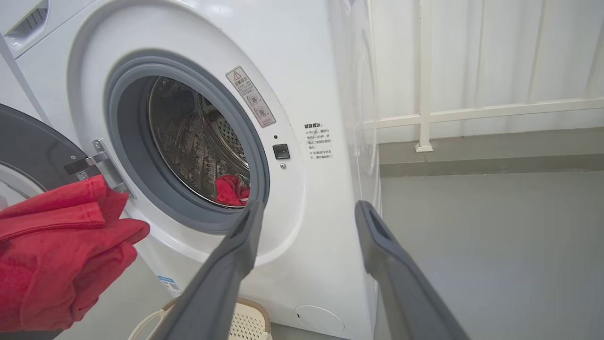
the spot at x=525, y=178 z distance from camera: 81.6 cm.
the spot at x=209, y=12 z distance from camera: 24.4 cm.
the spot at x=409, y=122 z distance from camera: 96.9 cm.
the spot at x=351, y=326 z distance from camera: 42.4 cm.
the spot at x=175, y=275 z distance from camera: 56.8 cm.
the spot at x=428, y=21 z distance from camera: 79.0 cm.
